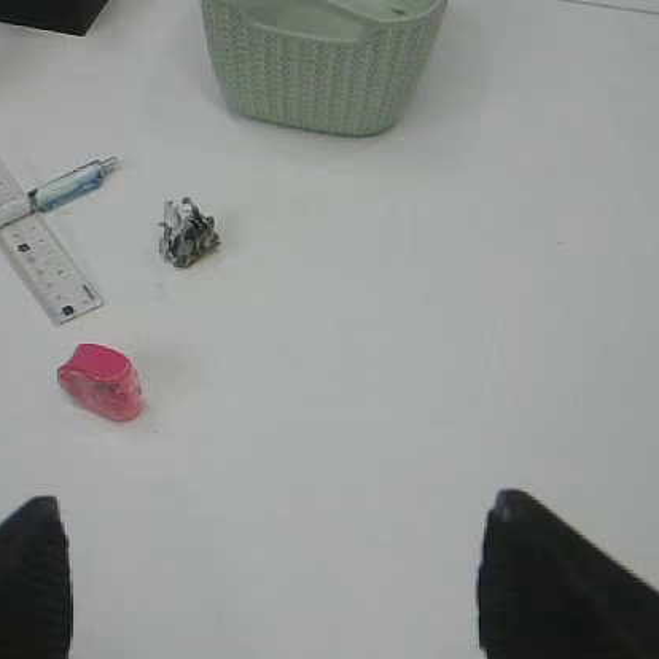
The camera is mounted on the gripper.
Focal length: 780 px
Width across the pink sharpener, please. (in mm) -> 38
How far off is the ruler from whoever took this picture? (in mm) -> 436
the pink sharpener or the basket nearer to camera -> pink sharpener
